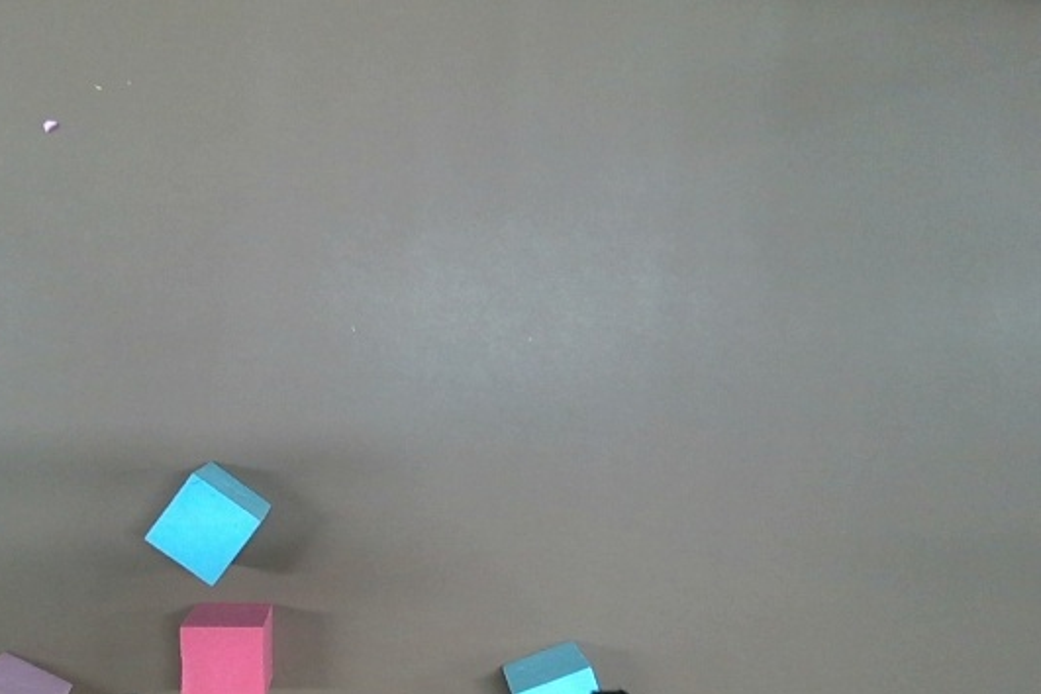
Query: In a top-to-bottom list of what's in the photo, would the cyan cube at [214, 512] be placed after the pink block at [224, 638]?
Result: no
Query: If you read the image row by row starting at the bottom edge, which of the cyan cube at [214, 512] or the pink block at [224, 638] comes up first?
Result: the pink block
